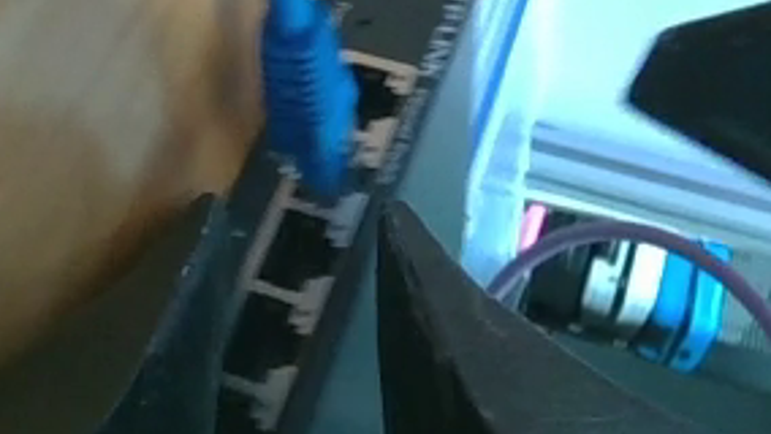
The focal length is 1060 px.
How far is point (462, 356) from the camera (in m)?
0.089
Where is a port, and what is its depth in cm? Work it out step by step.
Position in the image: (302, 253)
Opposite edges: (288, 288), (317, 218)
Size in pixels = √((317 - 288)² + (288 - 218)²) = 76 px
Actual size ≈ 1.1 cm
Distance = focal length · actual size / size in pixels = 1060 · 1.1 / 76 = 15.3 cm
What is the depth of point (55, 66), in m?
0.106
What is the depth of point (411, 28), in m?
0.174
